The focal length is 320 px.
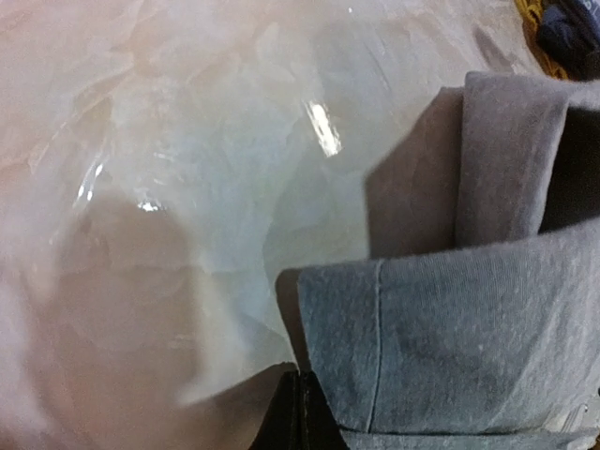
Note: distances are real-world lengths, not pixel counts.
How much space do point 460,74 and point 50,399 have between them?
0.246 m

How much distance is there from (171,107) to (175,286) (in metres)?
0.053

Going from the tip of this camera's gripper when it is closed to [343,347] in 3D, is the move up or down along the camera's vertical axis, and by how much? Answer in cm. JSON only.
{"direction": "up", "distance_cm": 1.7}

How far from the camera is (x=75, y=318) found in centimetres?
7.1

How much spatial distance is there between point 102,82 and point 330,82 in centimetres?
8.2

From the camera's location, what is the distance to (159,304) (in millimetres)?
83

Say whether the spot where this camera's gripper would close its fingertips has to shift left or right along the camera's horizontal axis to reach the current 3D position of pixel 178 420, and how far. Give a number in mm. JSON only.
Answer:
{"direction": "left", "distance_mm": 37}

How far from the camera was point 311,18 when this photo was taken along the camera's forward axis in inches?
4.55

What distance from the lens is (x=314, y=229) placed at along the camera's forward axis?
0.108m

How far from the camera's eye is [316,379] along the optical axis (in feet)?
0.277

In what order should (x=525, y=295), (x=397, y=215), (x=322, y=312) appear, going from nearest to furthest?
(x=525, y=295), (x=322, y=312), (x=397, y=215)

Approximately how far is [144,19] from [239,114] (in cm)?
4.9

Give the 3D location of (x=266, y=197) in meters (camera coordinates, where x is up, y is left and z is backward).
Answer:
(0.007, 0.010, -0.101)

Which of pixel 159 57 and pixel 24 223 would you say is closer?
pixel 24 223

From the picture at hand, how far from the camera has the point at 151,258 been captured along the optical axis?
83 millimetres

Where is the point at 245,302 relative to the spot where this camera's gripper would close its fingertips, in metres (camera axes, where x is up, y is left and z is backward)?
(0.028, 0.016, -0.002)

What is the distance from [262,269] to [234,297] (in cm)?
1.2

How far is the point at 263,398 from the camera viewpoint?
0.094 m

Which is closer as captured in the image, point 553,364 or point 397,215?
point 553,364

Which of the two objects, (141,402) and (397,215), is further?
(397,215)

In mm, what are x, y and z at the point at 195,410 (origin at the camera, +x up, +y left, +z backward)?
(-59, 32, -83)

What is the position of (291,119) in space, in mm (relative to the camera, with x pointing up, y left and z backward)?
(35, 2, -107)

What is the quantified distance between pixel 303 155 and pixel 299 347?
65 millimetres

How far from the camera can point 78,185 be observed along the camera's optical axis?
7.4 cm

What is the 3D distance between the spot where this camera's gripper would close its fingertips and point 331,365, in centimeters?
1.6

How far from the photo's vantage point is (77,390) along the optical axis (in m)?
0.068

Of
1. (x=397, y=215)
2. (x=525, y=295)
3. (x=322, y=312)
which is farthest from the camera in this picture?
(x=397, y=215)
